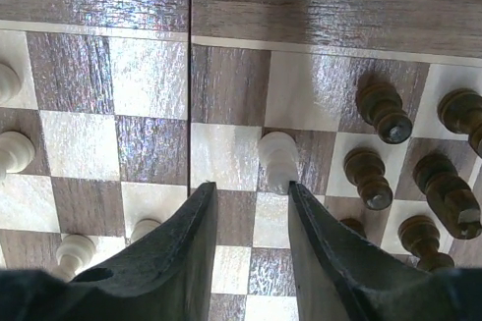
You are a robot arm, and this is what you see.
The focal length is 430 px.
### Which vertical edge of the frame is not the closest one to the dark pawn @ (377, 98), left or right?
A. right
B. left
B

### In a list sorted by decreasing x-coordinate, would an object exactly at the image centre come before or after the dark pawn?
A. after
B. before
A

